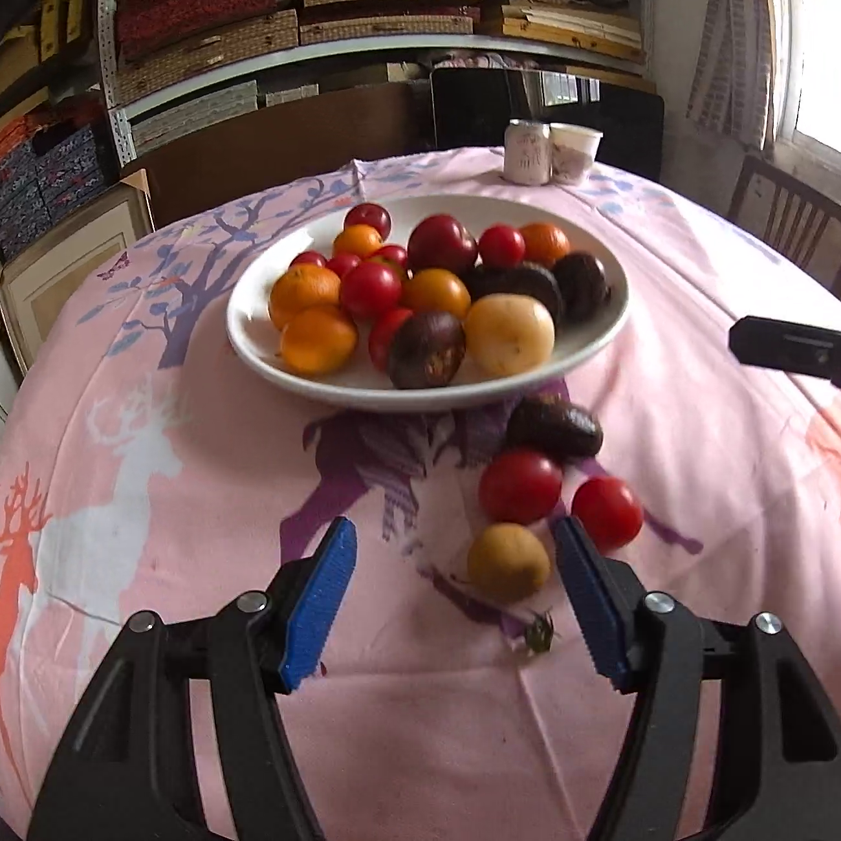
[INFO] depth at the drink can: 42.3 cm
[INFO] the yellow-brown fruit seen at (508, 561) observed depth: 12.6 cm
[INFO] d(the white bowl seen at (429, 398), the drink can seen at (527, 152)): 44.8 cm
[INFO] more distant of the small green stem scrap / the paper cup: the paper cup
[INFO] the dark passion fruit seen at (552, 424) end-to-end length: 4.0 cm
